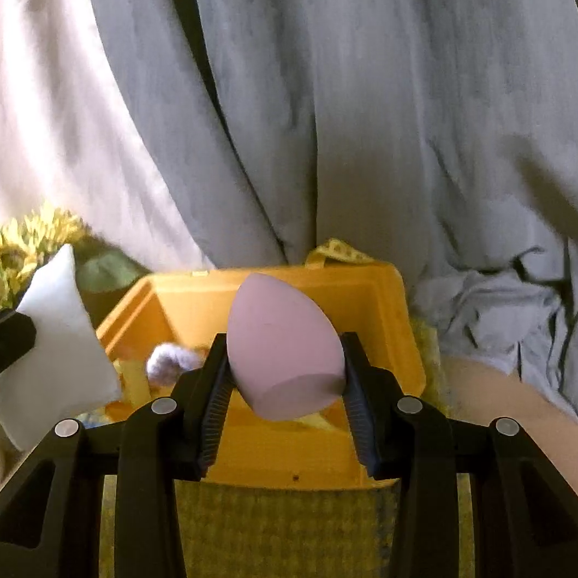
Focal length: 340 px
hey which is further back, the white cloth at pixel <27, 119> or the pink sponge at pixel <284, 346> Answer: The white cloth
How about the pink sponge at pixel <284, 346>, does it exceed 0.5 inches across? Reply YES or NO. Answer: YES
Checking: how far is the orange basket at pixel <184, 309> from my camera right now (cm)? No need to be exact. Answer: 39 centimetres
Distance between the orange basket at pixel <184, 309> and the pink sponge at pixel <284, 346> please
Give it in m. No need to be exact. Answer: 0.33 metres
